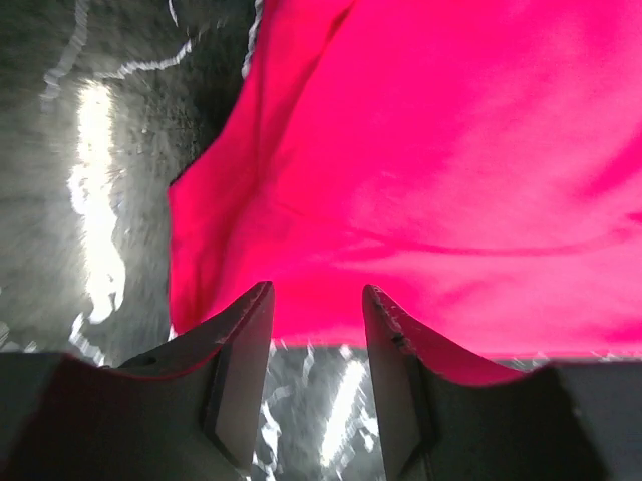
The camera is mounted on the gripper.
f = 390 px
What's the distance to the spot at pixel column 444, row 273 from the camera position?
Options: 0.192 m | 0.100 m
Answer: 0.192 m
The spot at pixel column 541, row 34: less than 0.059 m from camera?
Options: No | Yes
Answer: No
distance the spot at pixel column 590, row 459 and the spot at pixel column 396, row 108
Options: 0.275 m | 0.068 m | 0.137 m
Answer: 0.137 m
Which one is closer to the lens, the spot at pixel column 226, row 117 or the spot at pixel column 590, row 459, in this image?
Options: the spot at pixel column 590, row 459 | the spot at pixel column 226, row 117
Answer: the spot at pixel column 590, row 459
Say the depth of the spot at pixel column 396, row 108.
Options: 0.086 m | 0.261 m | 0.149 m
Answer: 0.149 m
